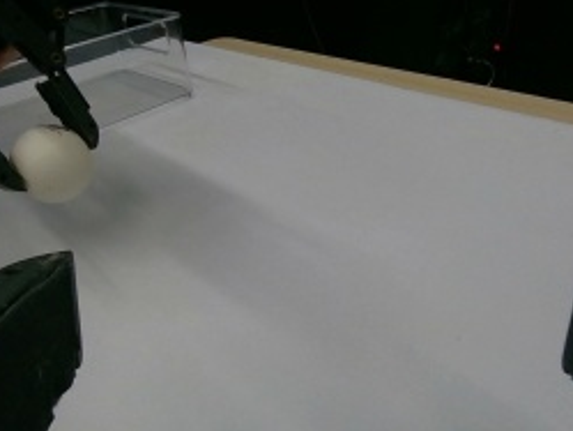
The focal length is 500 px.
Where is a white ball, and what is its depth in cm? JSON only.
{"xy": [54, 162], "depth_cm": 24.5}
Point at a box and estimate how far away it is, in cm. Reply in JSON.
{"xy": [123, 40], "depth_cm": 43.0}
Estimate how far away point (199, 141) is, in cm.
40.6
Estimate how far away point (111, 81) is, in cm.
43.9
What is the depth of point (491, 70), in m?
1.42
